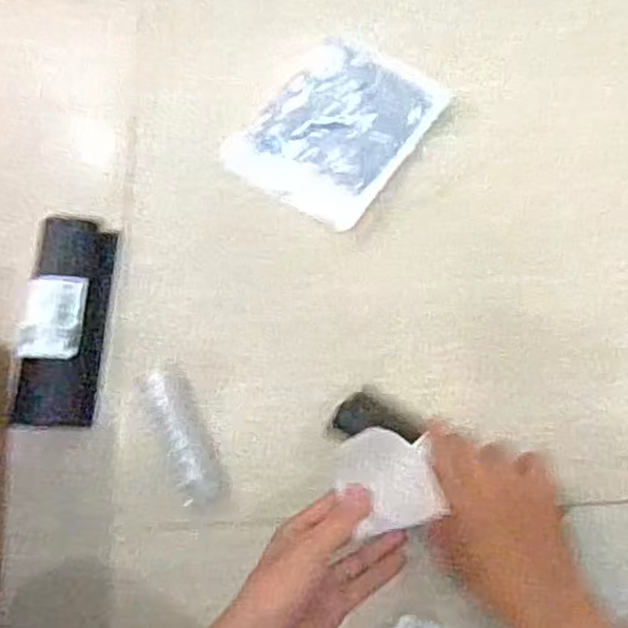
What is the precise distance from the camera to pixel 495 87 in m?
0.803

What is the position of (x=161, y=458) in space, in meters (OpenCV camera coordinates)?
(-0.131, 0.129, 0.671)

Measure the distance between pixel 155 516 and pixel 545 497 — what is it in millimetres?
332

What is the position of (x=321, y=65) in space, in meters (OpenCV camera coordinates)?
(0.013, -0.256, 0.784)

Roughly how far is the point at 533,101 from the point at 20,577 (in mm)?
687

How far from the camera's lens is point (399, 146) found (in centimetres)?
75.3

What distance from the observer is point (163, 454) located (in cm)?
67.1

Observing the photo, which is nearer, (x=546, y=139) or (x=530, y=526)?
(x=530, y=526)

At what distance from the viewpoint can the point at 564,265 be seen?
731mm

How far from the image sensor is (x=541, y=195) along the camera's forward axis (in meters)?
0.754

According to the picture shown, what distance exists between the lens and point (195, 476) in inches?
26.21

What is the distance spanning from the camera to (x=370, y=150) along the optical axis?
0.749m

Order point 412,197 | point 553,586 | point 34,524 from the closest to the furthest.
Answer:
point 553,586, point 34,524, point 412,197

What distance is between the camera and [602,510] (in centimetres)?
65.6

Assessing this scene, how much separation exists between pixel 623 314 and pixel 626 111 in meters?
0.238

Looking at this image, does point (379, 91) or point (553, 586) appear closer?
point (553, 586)

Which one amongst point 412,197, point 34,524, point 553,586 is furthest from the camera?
point 412,197

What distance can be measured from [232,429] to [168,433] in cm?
5.6

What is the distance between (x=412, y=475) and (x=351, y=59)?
0.469 meters

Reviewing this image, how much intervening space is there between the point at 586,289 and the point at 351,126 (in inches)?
11.25

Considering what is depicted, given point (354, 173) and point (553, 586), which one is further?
point (354, 173)

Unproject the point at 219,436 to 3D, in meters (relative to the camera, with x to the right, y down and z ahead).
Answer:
(-0.081, 0.112, 0.680)

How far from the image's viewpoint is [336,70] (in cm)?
77.9
